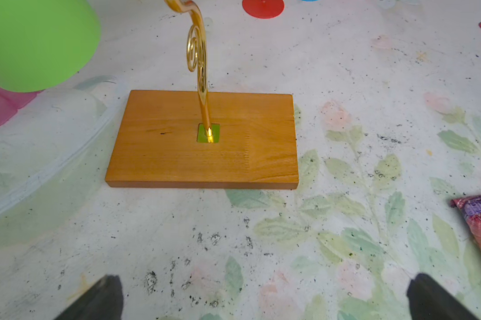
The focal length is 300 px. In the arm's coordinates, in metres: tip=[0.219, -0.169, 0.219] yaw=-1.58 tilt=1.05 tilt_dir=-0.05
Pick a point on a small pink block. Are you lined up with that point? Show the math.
Small pink block: pixel (1, 103)
Going straight down, the gripper lands at: (254, 319)
Offset right in the picture ≈ -0.324 m
Offset up in the picture ≈ 0.219 m
Picture right, in the arm's axes = (cos(yaw), sin(yaw)) = (cos(-1.58), sin(-1.58)) = (-0.009, -1.000)
Picture up, in the arm's axes = (-sin(yaw), cos(yaw)) = (1.000, -0.009)
Move = offset right * picture right + offset up * picture up = -0.324 * (-0.009, -1.000) + 0.219 * (1.000, -0.009) = (0.222, 0.322) m
Goal = tip + move = (0.219, -0.169) + (0.222, 0.322) = (0.441, 0.153) m
Length of the move = sqrt(0.222^2 + 0.322^2) = 0.391 m
Lined up (within 0.02 m)? 0.391 >= 0.02, so no
